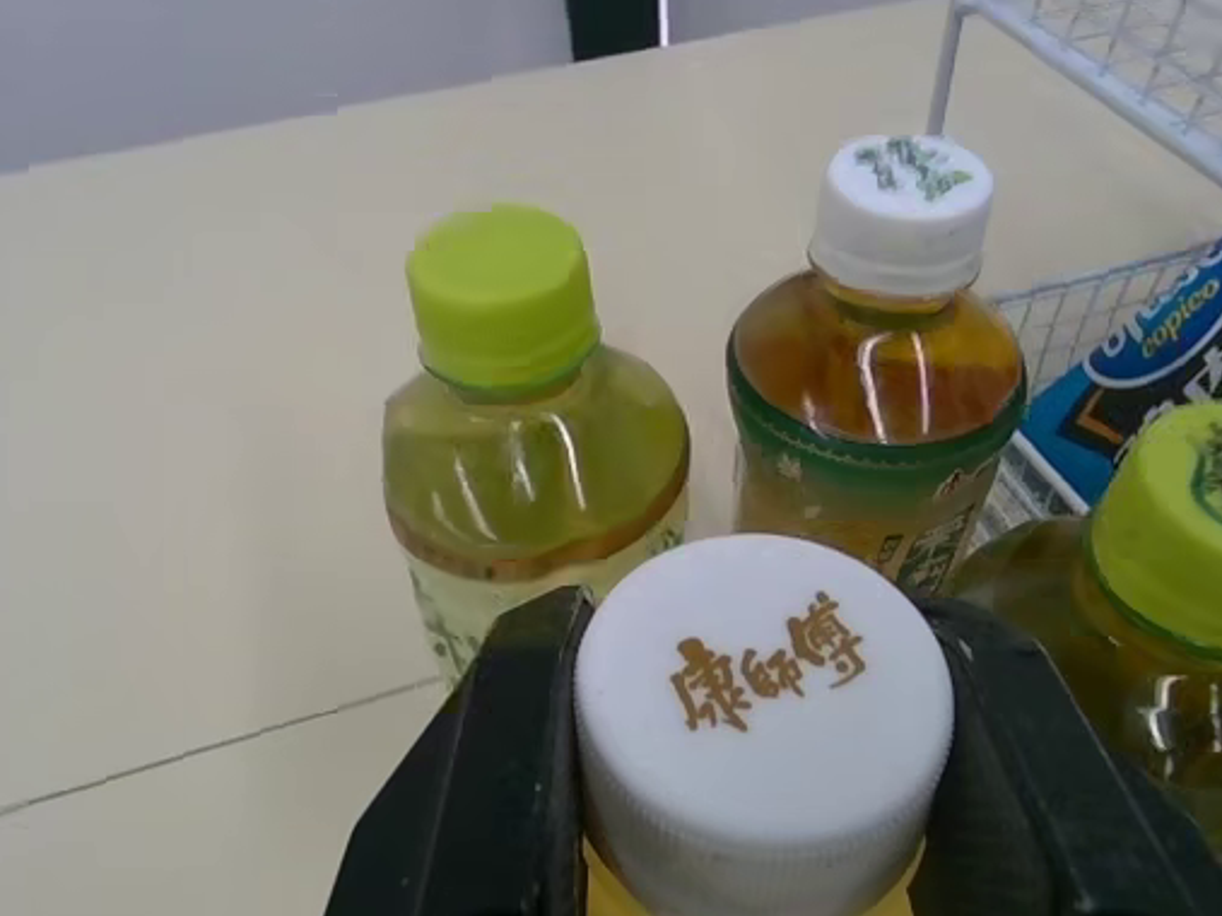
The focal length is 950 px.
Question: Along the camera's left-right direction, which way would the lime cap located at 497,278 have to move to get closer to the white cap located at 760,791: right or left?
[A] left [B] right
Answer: [B]

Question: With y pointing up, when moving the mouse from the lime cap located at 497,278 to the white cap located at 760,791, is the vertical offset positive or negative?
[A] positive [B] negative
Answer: [B]

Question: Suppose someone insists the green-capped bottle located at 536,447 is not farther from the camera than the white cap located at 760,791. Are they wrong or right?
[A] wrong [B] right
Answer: [A]

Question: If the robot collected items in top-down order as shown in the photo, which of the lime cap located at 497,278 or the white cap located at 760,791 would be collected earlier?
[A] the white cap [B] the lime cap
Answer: [B]

